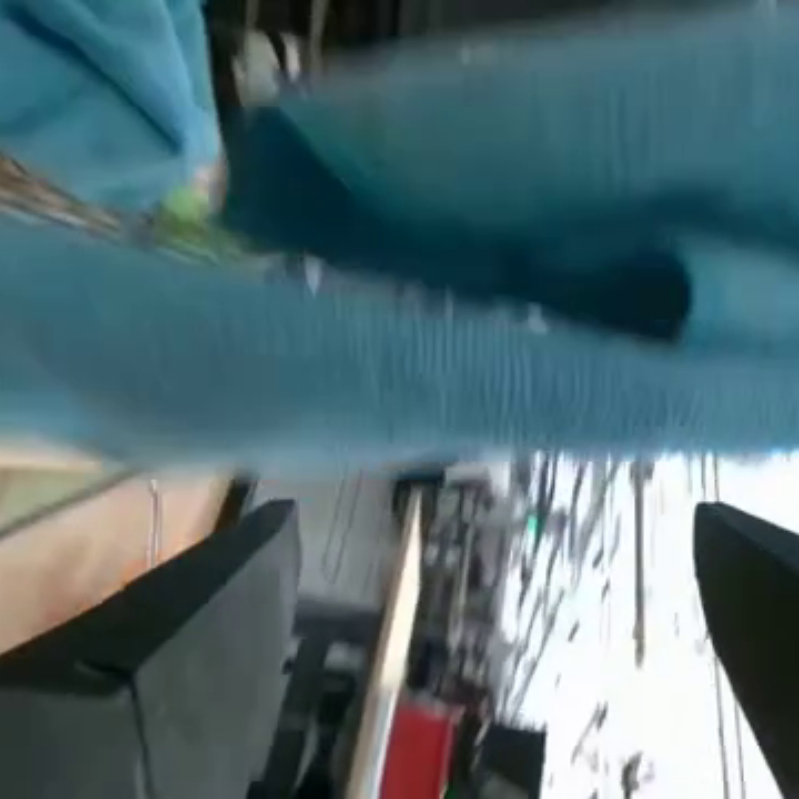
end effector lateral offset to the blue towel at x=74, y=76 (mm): left: 138
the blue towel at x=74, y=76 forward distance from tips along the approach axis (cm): 18.5
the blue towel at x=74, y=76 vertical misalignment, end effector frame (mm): up: 76
